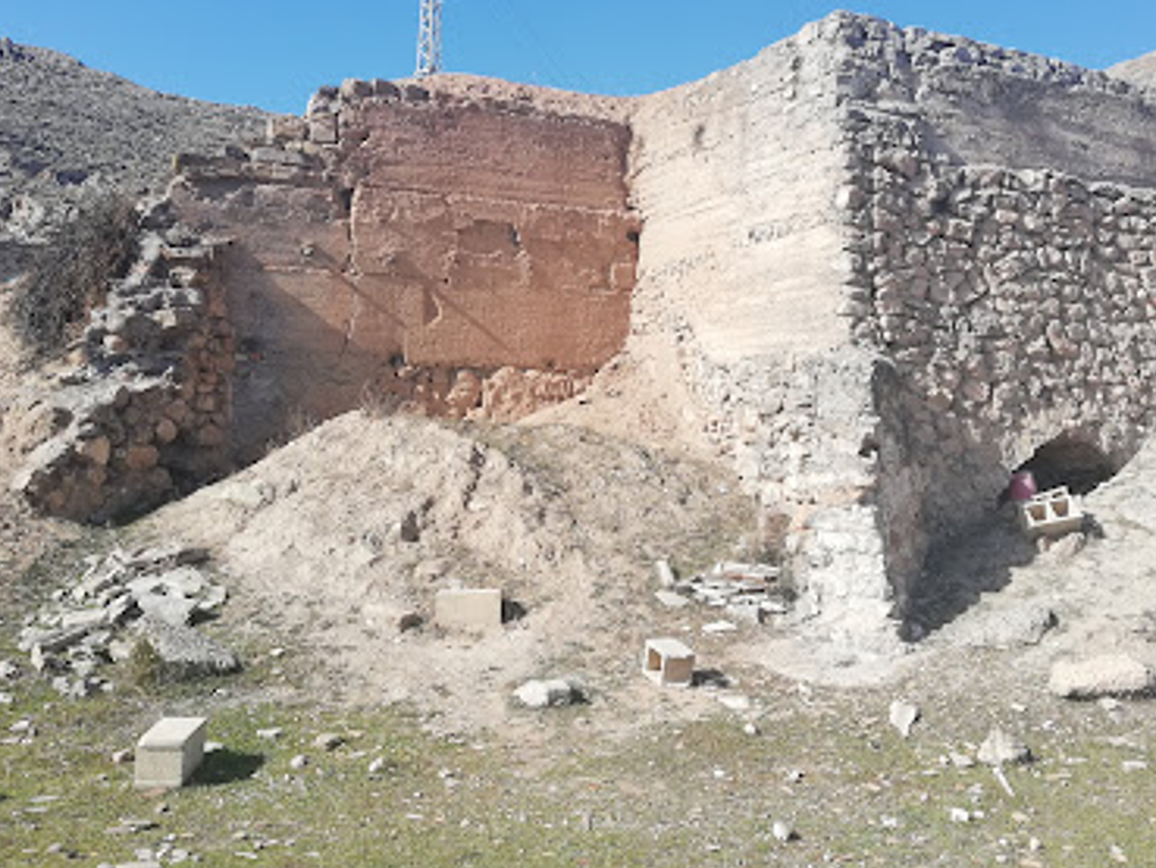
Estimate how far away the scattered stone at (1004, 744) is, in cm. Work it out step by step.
Edge pixels: (976, 752), (1031, 752)
Actual size ≈ 30.9 cm
Size in the image = 1031 − 976 = 55 px
Focal length ≈ 1150 px
Depth = focal length × actual size / size in the image = 1150 × 30.9 / 55 = 646.1 cm
